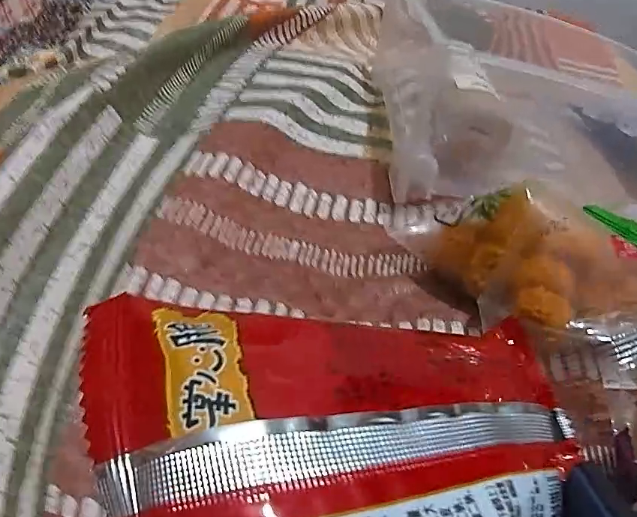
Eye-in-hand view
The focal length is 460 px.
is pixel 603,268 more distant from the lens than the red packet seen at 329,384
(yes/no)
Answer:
Yes
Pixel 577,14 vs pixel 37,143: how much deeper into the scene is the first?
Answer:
47.4 inches
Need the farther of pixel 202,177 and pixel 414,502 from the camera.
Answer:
Pixel 202,177
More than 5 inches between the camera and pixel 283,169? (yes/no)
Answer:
Yes
